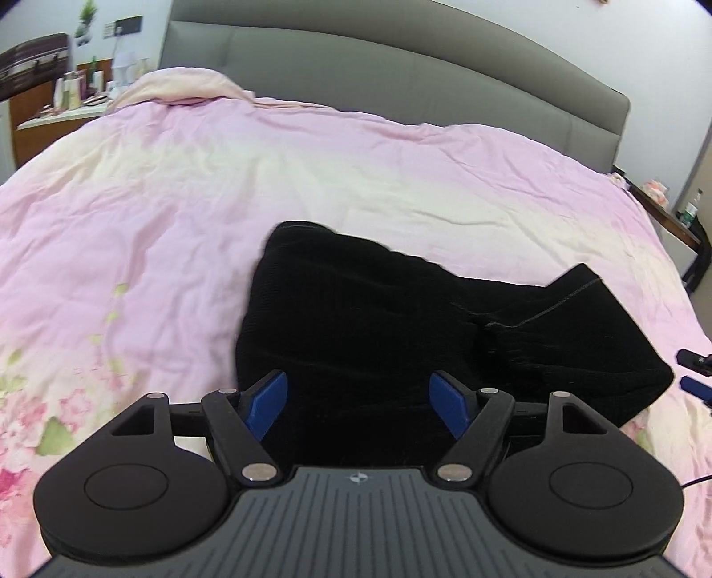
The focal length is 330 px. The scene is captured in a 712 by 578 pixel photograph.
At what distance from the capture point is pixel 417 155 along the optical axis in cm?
71.3

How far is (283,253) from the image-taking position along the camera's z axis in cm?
28.5

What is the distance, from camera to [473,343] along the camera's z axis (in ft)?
0.916

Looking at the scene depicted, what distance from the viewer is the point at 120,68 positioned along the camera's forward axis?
3.288 feet

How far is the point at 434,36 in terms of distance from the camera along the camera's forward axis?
34.92 inches

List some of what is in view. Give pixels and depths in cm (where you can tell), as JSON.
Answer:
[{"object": "black pants", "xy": [382, 320], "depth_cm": 25.3}, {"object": "nightstand", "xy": [681, 222]}, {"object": "grey padded headboard", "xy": [400, 80], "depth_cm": 96.3}, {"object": "pink duvet", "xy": [177, 200], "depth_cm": 39.6}, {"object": "cluttered wooden dresser", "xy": [46, 136]}]

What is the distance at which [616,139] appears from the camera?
0.952 metres

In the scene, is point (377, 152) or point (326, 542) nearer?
point (326, 542)

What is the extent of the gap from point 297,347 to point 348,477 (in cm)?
18.5

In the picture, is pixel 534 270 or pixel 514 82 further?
pixel 514 82

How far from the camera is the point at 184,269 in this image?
12.55 inches

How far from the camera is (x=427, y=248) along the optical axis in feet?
1.439

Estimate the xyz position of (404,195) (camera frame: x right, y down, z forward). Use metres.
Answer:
(0.081, -0.176, 0.543)

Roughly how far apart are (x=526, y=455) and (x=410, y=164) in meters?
0.683

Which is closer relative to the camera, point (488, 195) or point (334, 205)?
point (334, 205)

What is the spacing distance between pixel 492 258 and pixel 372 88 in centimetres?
84.9

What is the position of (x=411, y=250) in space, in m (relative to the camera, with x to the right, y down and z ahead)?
(0.072, -0.064, 0.427)

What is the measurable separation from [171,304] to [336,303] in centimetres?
16.3
